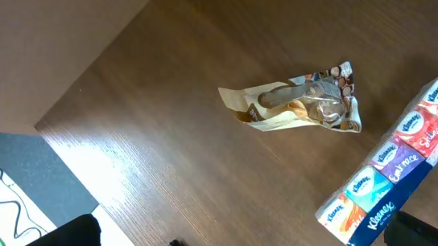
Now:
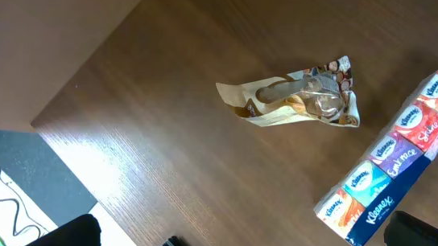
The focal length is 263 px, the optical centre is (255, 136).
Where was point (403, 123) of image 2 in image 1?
[405, 129]
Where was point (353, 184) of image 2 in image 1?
[355, 189]
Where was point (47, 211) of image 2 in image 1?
[48, 213]
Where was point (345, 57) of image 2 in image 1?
[347, 63]
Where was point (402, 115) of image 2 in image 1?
[404, 121]
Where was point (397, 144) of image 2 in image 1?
[398, 149]
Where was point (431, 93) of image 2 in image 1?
[432, 99]
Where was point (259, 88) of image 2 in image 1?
[261, 92]
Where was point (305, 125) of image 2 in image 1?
[307, 130]
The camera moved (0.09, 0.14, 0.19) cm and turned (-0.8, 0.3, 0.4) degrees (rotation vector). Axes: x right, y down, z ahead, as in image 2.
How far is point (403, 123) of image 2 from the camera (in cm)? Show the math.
Match in image 1: (405, 129)
Lens distortion: small
With the camera's turn undone = (405, 129) rotated by (0.8, -0.3, -0.4) degrees = (403, 124)
Disparity in y = 124 - 123 = 1 px, too small to triangulate
Depth by eye ≈ 35.7 cm
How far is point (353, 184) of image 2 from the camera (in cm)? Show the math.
Match in image 1: (355, 189)
Lens distortion: small
With the camera's turn undone = (355, 189) rotated by (0.8, -0.3, -0.4) degrees = (354, 184)
Disparity in x = 354 - 353 = 1 px, too small to triangulate
Depth by eye ≈ 35.6 cm
